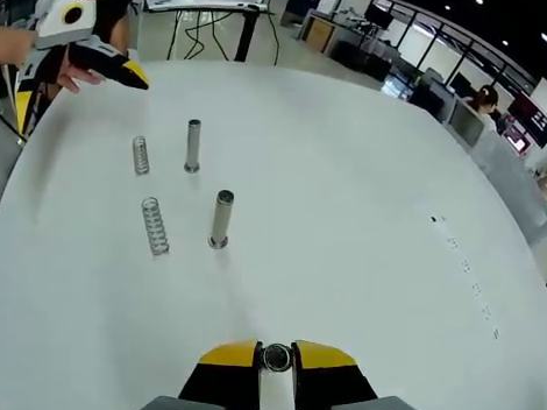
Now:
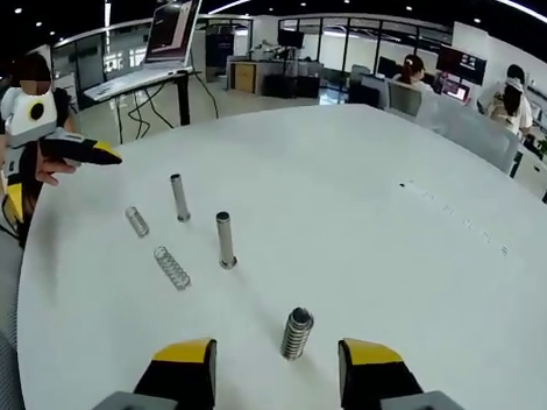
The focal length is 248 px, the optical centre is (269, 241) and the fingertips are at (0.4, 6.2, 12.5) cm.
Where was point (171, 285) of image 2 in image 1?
[148, 246]
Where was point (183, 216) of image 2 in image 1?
[191, 166]
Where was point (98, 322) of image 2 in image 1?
[62, 263]
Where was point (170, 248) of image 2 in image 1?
[161, 202]
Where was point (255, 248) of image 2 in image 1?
[253, 233]
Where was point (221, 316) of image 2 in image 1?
[191, 302]
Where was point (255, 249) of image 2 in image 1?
[253, 235]
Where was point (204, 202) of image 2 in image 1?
[218, 153]
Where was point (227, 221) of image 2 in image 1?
[229, 204]
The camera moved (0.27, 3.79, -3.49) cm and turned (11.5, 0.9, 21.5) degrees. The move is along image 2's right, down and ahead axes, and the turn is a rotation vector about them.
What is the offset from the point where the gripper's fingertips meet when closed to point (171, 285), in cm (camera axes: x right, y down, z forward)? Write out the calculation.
Match in image 1: (148, 246)
Lens distortion: small
Corrected for the turn = (148, 246) rotated by (-11.5, -0.9, -21.5) degrees = (158, 343)
Shift in y = 343 - 285 = 58 px
Pixels from centre = 343 - 241 = 102 px
Depth = (focal length · move down - pixels from centre · move ahead) / shift = (248 · 3.79 - 102 · (-3.49)) / 58 = (939.92 - (-355.98)) / 58 = 1295.9 / 58 = 22.3 cm
Right of the camera ≈ -9.4 cm
Down from the camera ≈ 4.2 cm
From the fingertips = (right, down, depth) - fingertips = (-9.4, 4.2, 22.3) - (0.4, 6.2, 12.5) = (-9.8, -2.0, 9.8) cm
Would closing now pinch that exact spot? no
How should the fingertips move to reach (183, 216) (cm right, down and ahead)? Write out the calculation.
Match in image 1: (191, 166)
Lens distortion: small
Corrected for the turn = (191, 166) rotated by (-11.5, -0.9, -21.5) degrees = (176, 250)
Shift in y = 250 - 216 = 34 px
Pixels from centre = 250 - 241 = 9 px
Depth = (focal length · move down - pixels from centre · move ahead) / shift = (248 · 3.79 - 9 · (-3.49)) / 34 = (939.92 - (-31.41)) / 34 = 971.33 / 34 = 28.6 cm
Right of the camera ≈ -10.4 cm
Down from the camera ≈ -3.1 cm
From the fingertips = (right, down, depth) - fingertips = (-10.4, -3.1, 28.6) - (0.4, 6.2, 12.5) = (-10.8, -9.3, 16.1) cm
Would closing now pinch that exact spot? no
